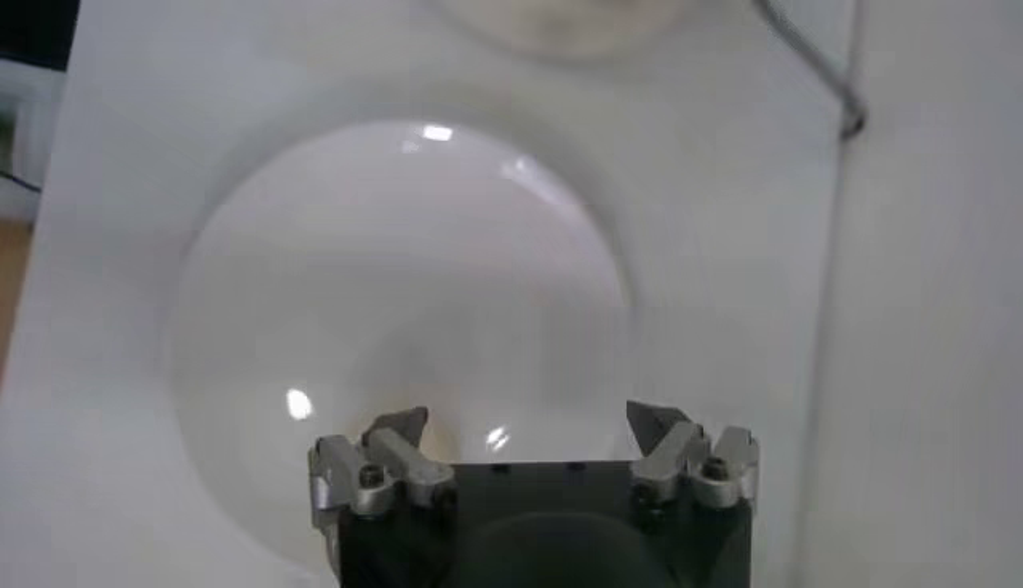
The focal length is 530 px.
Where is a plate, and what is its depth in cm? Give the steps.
Position in the image: (400, 286)
Edge pixels: (175, 403), (607, 247)
Apparent span = √((607 - 175)² + (403 - 247)²) = 459 px
Physical span ≈ 30.9 cm
Depth = focal length · physical span / apparent span = 530 · 30.9 / 459 = 35.7 cm
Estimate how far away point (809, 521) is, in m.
0.445
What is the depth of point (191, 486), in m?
0.349
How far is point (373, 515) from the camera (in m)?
0.142
